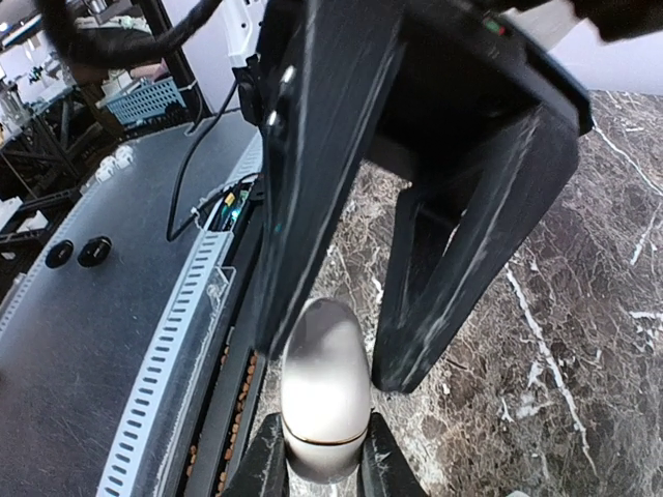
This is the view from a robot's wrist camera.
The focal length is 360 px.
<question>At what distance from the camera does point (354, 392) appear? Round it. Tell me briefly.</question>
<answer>The estimated depth of point (354, 392) from the camera is 8 centimetres.</answer>
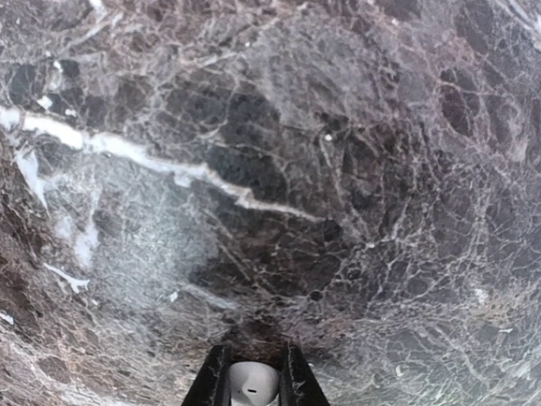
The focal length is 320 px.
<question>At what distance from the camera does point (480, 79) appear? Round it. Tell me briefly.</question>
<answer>The estimated depth of point (480, 79) from the camera is 8 centimetres.</answer>
